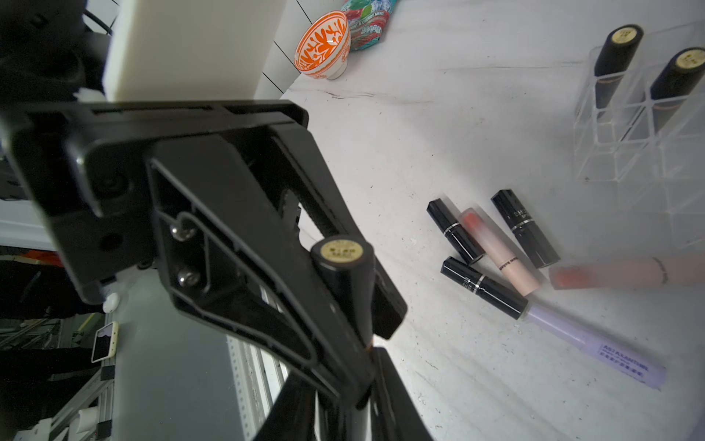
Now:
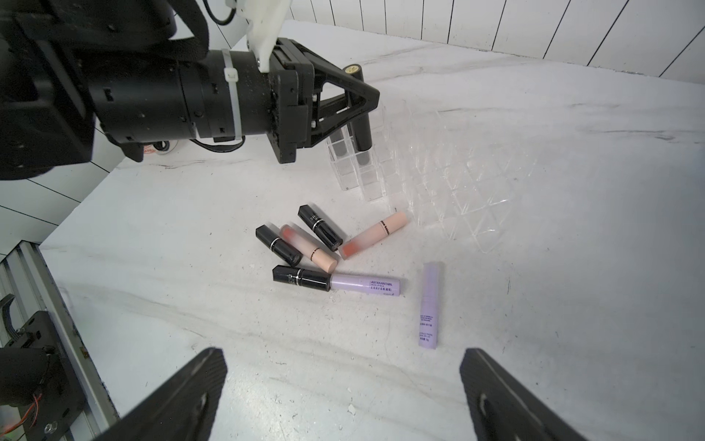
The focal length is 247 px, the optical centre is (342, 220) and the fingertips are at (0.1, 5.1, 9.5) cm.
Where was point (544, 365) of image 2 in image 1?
out of view
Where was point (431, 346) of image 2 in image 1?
out of view
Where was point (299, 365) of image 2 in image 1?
[454, 380]
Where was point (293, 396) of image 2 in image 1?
[441, 408]
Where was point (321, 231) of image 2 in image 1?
[528, 238]
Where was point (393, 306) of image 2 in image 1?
[631, 393]
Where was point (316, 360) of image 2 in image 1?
[478, 388]
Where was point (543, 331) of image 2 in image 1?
out of view
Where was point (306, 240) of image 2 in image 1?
[498, 239]
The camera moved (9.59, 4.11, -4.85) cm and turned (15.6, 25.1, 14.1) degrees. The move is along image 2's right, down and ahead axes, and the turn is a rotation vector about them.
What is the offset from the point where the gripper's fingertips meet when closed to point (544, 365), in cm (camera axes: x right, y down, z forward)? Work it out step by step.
In image 1: out of view, so can't triangulate
Depth ≈ 22.8 cm
Right of the camera ≈ 18.8 cm
Down from the camera ≈ 12.5 cm
Offset = (right, down, depth) - fingertips = (18.8, 12.5, 22.8) - (0.1, 5.1, 9.5) = (18.7, 7.4, 13.3) cm
Between the fingers? no
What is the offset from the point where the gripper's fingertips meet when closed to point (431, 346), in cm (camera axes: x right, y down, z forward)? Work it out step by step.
In image 1: out of view, so can't triangulate
Depth ≈ 24.6 cm
Right of the camera ≈ 8.9 cm
Down from the camera ≈ 11.7 cm
Offset = (right, down, depth) - fingertips = (8.9, 11.7, 24.6) - (0.1, 5.1, 9.5) = (8.8, 6.6, 15.1) cm
Between the fingers? no
